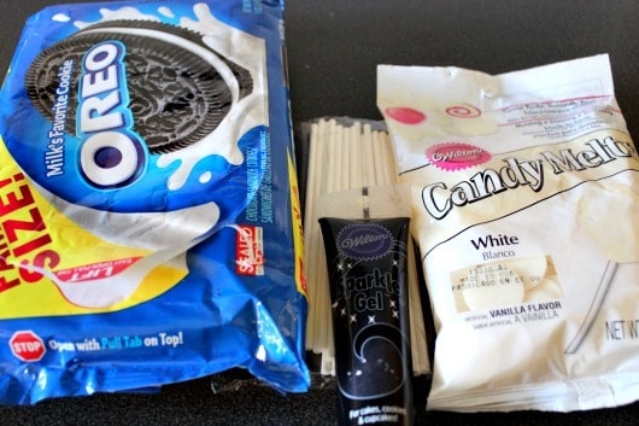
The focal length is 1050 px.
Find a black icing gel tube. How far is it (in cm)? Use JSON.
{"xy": [370, 319], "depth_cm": 56.9}
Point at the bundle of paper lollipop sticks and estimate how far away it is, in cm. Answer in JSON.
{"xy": [335, 174], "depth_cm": 65.6}
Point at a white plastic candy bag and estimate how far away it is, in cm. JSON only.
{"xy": [522, 232], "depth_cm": 59.5}
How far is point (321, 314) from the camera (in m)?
0.596
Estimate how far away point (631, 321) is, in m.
0.566
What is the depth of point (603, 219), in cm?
60.1
